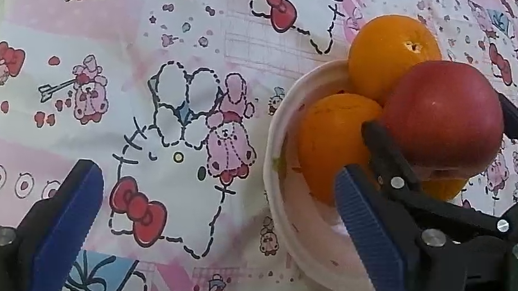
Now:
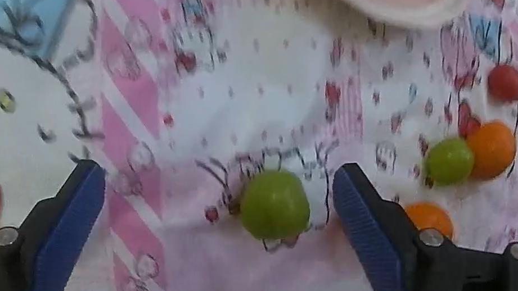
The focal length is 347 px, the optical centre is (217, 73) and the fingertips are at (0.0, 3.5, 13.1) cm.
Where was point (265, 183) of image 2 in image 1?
out of view
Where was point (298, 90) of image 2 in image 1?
out of view
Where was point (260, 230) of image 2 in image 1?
out of view
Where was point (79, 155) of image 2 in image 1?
out of view
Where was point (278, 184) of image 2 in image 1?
out of view
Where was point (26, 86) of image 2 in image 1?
out of view
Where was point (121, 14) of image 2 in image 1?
[165, 288]
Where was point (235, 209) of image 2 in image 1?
out of view
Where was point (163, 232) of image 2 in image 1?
out of view
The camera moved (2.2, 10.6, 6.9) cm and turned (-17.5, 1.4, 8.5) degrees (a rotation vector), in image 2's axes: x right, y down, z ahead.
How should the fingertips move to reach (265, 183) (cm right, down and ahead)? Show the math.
Match in image 1: out of view, so can't triangulate
Depth by eye ≈ 14.7 cm
Right of the camera ≈ 2.1 cm
Down from the camera ≈ 4.8 cm
Offset = (right, down, depth) − fingertips = (2.1, 4.8, 14.7) − (0.0, 3.5, 13.1) = (2.1, 1.3, 1.6) cm
Would closing now pinch that exact spot? maybe
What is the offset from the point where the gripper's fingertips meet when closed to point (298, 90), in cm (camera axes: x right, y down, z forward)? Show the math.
Match in image 1: out of view, so can't triangulate
Depth by eye ≈ 17.9 cm
Right of the camera = (x − centre x) × depth ÷ focal length = (298 − 217) × 17.9 ÷ 347 = 4.2 cm
Down from the camera = (y − centre y) × depth ÷ focal length = (90 − 73) × 17.9 ÷ 347 = 0.9 cm
Offset = (right, down, depth) − fingertips = (4.2, 0.9, 17.9) − (0.0, 3.5, 13.1) = (4.2, -2.6, 4.8) cm
Would closing now pinch that exact spot? no
